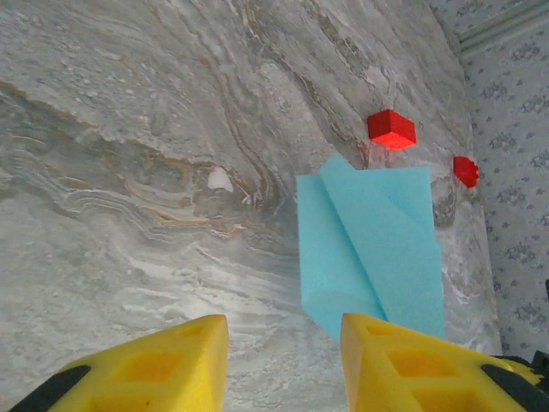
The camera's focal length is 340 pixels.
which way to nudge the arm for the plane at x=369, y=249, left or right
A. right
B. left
A.
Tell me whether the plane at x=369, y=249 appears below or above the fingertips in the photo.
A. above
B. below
A.
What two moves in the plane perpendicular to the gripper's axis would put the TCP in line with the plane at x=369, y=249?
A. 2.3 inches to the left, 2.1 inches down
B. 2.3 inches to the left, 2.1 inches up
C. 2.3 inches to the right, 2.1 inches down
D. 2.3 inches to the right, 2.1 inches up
C.
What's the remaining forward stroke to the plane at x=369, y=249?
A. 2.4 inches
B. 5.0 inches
B.
